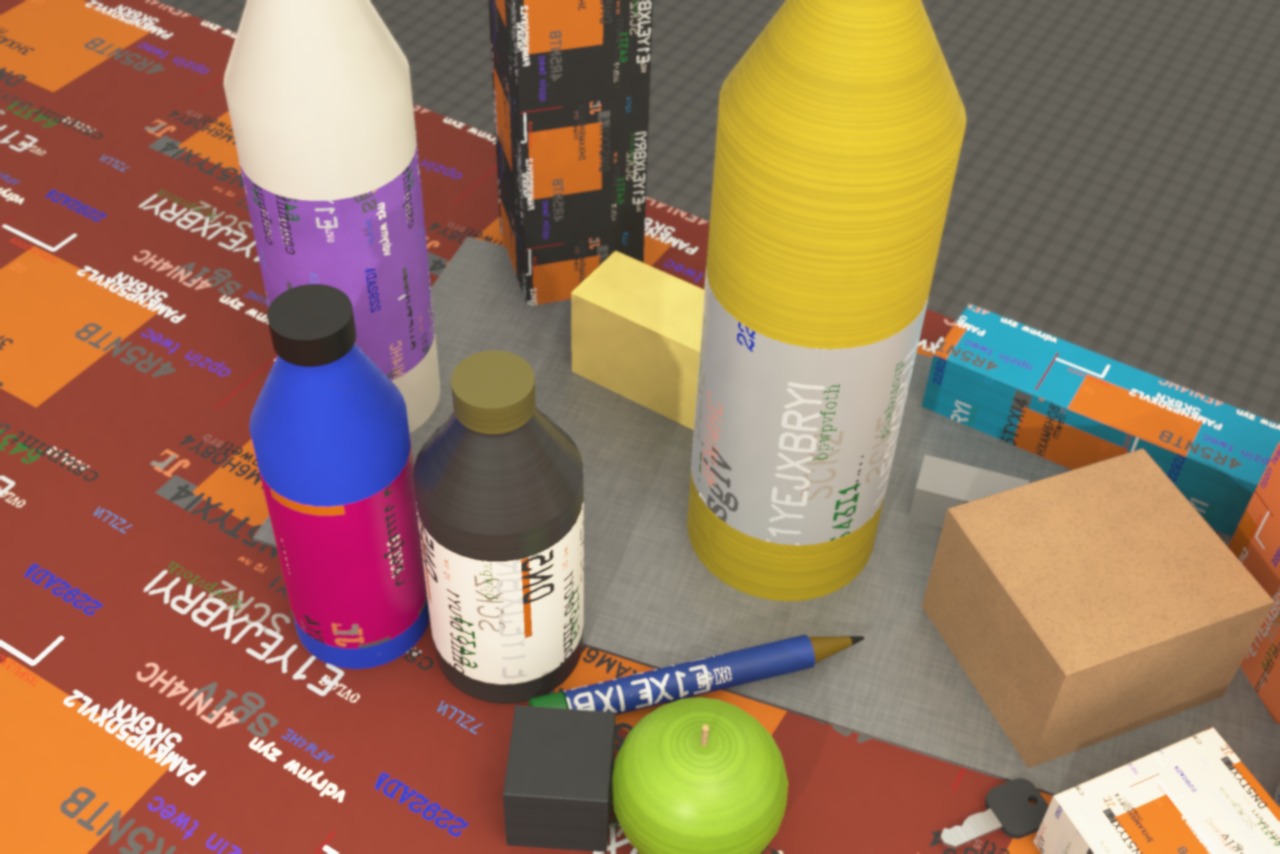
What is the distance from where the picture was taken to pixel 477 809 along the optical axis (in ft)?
1.963

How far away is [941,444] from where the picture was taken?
741 mm

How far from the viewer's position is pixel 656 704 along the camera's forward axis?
626 mm

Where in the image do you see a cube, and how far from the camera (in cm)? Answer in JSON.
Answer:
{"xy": [559, 778], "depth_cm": 56.4}

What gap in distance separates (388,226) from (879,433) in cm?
22.7

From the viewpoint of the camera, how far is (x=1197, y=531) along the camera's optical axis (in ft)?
2.023

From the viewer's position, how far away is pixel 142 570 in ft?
2.221

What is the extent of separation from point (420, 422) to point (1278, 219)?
1.856 m

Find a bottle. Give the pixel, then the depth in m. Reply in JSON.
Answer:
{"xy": [339, 485], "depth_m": 0.557}

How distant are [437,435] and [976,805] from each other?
26.3 cm

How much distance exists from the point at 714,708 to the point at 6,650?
31.1cm

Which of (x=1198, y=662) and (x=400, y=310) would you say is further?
(x=400, y=310)

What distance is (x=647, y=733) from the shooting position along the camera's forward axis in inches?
22.06

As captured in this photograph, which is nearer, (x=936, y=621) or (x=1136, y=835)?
(x=1136, y=835)

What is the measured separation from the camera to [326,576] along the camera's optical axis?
0.595 metres

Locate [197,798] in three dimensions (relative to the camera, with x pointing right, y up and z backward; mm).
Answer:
(-177, -148, -598)

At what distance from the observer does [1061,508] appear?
24.54 inches

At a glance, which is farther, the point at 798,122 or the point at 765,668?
the point at 765,668

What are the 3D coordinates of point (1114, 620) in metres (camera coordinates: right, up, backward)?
(0.185, -0.075, -0.584)
